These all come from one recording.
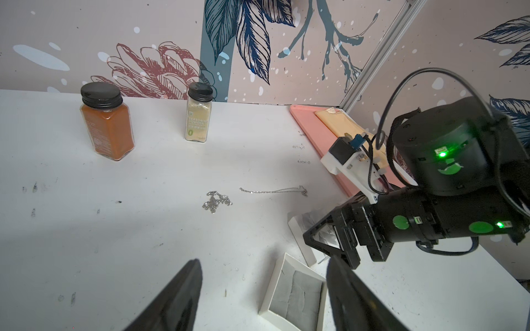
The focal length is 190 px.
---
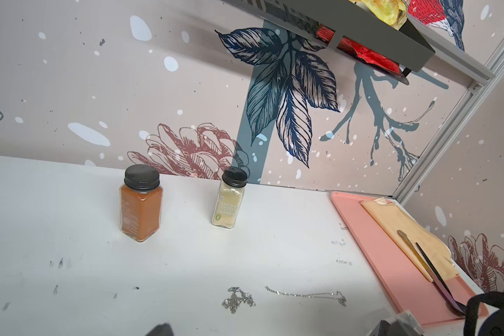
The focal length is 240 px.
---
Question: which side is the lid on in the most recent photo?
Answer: left

